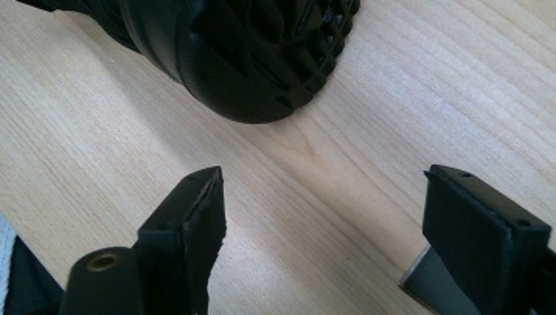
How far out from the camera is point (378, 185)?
0.139 metres

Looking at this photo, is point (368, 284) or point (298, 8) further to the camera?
point (368, 284)

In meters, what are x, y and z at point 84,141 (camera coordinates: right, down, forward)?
(-0.090, -0.007, 0.162)

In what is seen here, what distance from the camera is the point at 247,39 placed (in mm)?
91

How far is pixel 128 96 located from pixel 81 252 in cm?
7.3

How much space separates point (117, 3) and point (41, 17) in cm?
10.4

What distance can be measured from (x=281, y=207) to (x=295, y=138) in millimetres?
30

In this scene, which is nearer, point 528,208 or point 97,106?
point 528,208

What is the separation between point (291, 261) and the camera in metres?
0.140

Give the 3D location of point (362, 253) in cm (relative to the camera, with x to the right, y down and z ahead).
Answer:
(3.5, 4.0, 13.6)

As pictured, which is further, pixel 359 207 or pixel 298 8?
pixel 359 207

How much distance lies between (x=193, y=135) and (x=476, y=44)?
130 mm

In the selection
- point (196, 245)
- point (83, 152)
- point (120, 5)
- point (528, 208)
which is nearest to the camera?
point (196, 245)

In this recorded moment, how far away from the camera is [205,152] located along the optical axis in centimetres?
15.2

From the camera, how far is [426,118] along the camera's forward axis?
140 millimetres

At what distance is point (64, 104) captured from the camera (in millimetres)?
166

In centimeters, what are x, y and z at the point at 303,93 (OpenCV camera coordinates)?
(1.0, -2.5, 13.3)

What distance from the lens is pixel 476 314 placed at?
0.125 metres

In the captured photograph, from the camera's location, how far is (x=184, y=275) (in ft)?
0.219

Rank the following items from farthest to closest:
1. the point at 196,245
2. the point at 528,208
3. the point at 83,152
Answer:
the point at 83,152 → the point at 528,208 → the point at 196,245

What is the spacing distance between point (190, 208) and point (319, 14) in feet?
0.261

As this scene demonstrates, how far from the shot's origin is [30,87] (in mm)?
170

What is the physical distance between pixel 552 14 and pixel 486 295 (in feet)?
0.440
